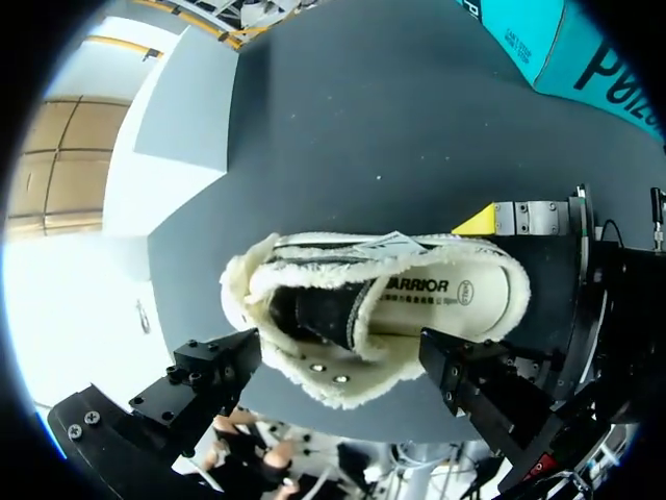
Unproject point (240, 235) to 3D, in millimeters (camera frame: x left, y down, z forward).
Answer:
(123, -27, 244)

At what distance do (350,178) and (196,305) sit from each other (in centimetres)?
31.6

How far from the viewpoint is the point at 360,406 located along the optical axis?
0.658ft

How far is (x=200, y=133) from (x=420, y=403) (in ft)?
1.315

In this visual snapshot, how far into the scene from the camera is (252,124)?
23.2 centimetres

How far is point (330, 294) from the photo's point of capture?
0.436 ft

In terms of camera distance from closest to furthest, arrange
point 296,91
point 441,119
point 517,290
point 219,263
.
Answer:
1. point 517,290
2. point 441,119
3. point 296,91
4. point 219,263

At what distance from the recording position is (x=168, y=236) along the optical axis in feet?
1.103

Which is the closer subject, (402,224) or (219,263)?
(402,224)

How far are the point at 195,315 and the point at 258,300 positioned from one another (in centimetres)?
26.7

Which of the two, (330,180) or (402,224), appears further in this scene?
(330,180)

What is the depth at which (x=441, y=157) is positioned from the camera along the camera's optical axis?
6.15 inches

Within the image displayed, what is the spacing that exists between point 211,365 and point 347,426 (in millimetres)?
226

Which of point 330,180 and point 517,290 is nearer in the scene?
point 517,290

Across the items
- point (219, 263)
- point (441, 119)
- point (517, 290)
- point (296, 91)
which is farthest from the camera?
point (219, 263)

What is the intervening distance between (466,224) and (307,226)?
0.141 meters

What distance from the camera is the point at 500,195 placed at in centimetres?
14.0

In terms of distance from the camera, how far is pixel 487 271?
124mm

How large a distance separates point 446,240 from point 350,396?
0.108m

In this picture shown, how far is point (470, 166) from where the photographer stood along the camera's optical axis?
14.7 centimetres

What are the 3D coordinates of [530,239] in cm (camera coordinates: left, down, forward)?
(-15.4, -1.6, 13.2)

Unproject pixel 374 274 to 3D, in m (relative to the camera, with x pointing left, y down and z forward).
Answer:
(-0.014, 0.007, 0.095)

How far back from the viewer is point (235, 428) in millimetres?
921
